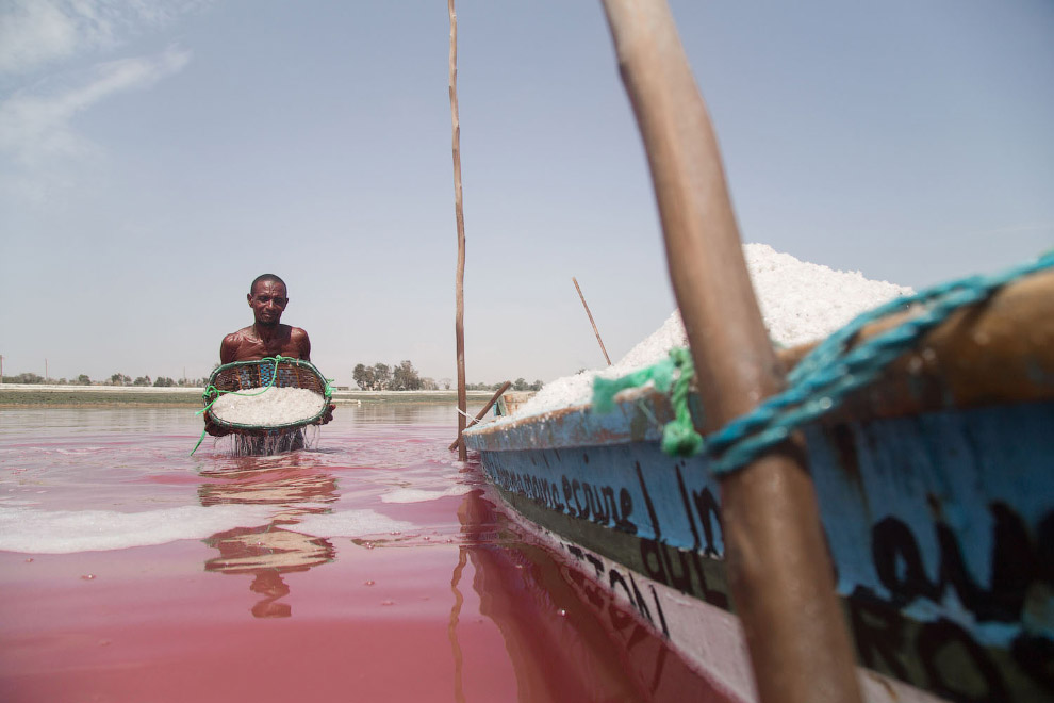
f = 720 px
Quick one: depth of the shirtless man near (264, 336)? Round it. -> 325 cm
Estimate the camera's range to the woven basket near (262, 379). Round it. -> 326 cm
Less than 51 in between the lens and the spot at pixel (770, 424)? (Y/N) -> Y
